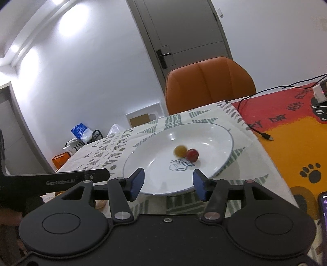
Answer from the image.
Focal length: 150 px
point-to-point distance the small red fruit at pixel (192, 155)–the yellow-green fruit at pixel (180, 151): 3.0 cm
distance between the white plate at pixel (221, 135) and the surface at (119, 256): 26.8 cm
camera depth of the surface at (102, 65): 158.5 cm
